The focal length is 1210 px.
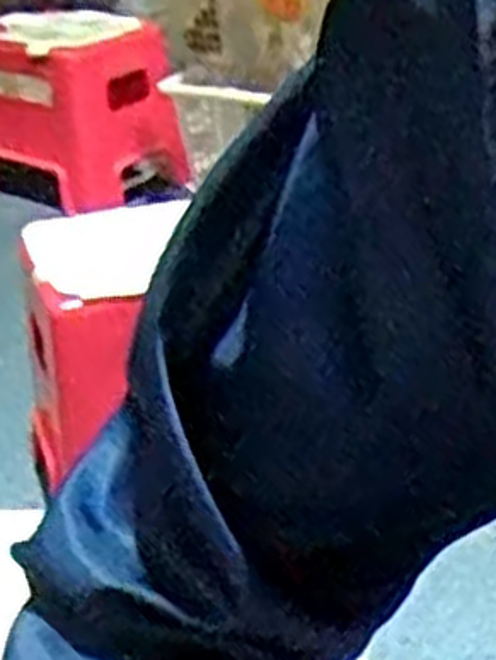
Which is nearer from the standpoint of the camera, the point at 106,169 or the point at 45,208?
the point at 106,169

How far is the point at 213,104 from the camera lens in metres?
1.801

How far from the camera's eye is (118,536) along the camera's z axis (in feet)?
1.250

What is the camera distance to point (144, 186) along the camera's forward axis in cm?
220.1

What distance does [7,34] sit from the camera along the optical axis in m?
2.200

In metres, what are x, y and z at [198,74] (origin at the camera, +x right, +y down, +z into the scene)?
(-0.069, -0.359, 1.783)

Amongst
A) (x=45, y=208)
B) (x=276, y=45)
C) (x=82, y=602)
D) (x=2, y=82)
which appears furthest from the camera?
(x=45, y=208)

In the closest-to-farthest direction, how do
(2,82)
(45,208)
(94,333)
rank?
(94,333)
(2,82)
(45,208)

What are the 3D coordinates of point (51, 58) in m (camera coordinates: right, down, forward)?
(-0.324, -0.444, 2.094)

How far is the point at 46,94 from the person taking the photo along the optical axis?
213.9cm

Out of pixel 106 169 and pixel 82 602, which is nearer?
pixel 82 602

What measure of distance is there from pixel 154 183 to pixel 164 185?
2.1cm

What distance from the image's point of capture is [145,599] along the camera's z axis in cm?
36.3

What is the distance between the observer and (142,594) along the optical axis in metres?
0.364

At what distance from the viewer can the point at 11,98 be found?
6.846 feet

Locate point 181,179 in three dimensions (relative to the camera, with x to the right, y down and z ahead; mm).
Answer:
(-118, -265, 2228)

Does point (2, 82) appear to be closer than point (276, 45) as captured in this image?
No

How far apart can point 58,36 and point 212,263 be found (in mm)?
1918

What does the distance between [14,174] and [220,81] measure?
768 millimetres

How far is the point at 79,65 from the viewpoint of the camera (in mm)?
2130

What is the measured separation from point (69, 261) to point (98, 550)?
1032 millimetres

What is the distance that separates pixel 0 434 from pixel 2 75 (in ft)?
2.708

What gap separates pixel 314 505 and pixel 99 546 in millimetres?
70
